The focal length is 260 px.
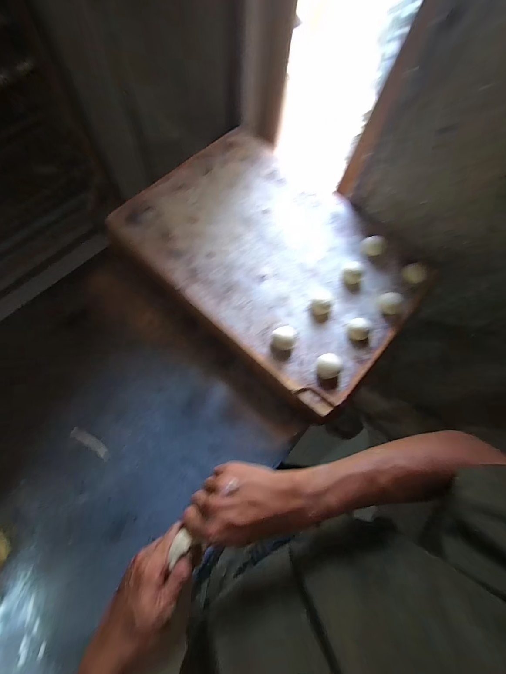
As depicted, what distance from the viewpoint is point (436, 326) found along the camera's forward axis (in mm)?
822

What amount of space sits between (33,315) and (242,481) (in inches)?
25.91

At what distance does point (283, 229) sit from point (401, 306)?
11.86 inches

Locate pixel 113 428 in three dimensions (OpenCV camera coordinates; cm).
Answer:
(-26.7, 17.5, 49.9)

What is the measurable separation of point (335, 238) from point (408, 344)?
0.593 meters

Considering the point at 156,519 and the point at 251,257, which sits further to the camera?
the point at 251,257

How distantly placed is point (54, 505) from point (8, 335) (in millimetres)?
390

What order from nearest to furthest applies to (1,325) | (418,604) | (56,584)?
(418,604) → (56,584) → (1,325)

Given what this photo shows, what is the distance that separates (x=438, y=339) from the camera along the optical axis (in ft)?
2.743

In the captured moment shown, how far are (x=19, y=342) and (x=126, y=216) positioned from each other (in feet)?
1.273

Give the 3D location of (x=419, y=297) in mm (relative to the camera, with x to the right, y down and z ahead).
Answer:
(355, -84, 554)

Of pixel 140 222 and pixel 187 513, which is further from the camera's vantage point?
pixel 140 222

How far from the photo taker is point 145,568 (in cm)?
27.4

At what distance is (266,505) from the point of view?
0.914 feet

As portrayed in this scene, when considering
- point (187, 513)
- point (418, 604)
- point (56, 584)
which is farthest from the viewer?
point (56, 584)

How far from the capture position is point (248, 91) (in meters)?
0.632

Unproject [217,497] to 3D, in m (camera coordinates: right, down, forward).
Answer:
(-0.039, 0.178, 0.289)

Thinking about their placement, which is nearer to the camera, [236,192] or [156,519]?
[156,519]

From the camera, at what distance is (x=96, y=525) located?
17.60 inches

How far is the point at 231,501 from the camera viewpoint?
11.19 inches

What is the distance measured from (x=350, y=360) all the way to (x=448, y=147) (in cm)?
43.4

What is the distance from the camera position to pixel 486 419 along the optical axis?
0.803 meters

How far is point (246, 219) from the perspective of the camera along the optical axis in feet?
1.938
